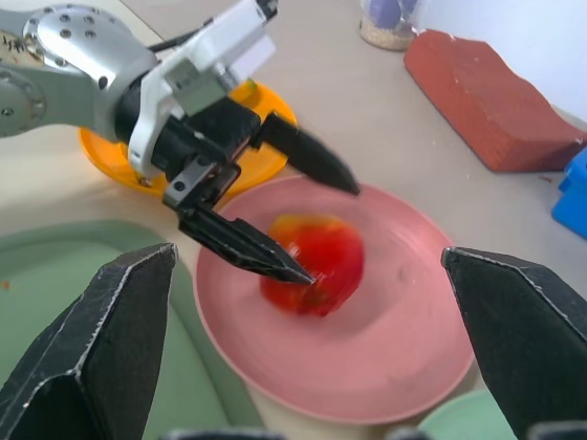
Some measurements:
Question: Is the spot at [370, 154] less than 10 inches out from the lens?
a: No
b: Yes
Answer: a

Question: What distance separates the spot at [158, 310] from the spot at [486, 329]?
a: 4 inches
b: 12 inches
c: 7 inches
d: 3 inches
Answer: d

Question: Is the spot at [450, 256] farther from the camera than the spot at [458, 49], or is it the other way around?
a: the spot at [450, 256]
b: the spot at [458, 49]
Answer: b

Question: Compute the depth of the spot at [484, 55] in camera coordinates.
a: 21 inches
b: 11 inches
Answer: a

Question: Is the spot at [99, 301] more distant from the camera than 6 inches?
a: No
b: Yes
Answer: a

